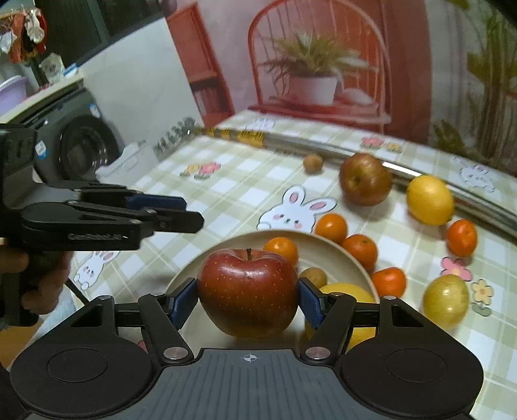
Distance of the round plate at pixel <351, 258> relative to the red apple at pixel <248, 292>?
About 0.126 m
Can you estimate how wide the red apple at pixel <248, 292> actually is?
About 0.051 m
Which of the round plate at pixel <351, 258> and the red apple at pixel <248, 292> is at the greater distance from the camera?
The round plate
